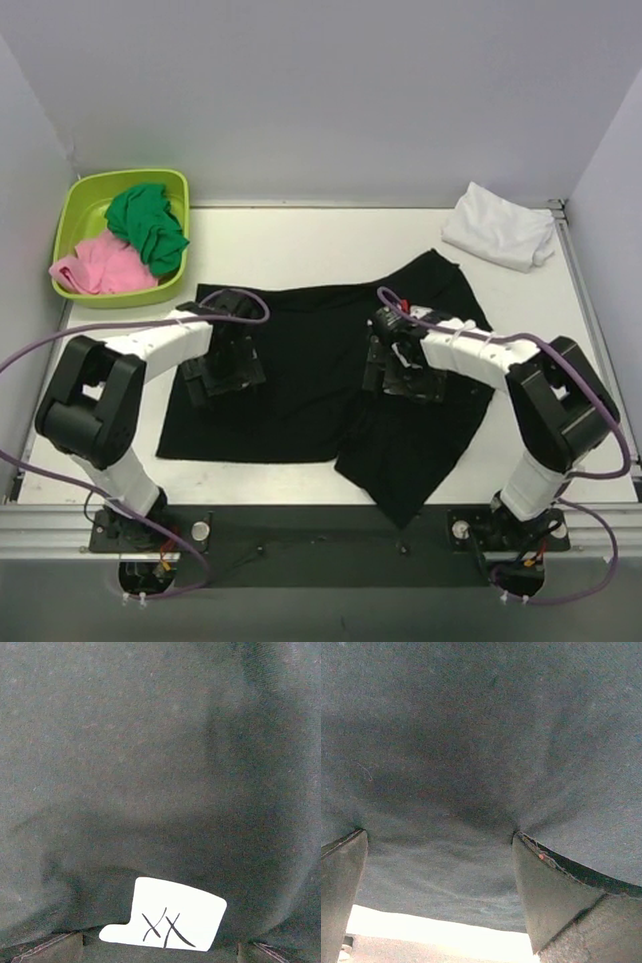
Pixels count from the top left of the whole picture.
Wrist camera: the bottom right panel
lateral move to align with the black t-shirt at pixel (449,722)	Right 0.6 cm.
approach-axis distance from fingertips to the black t-shirt at pixel (449,722)	0.5 cm.
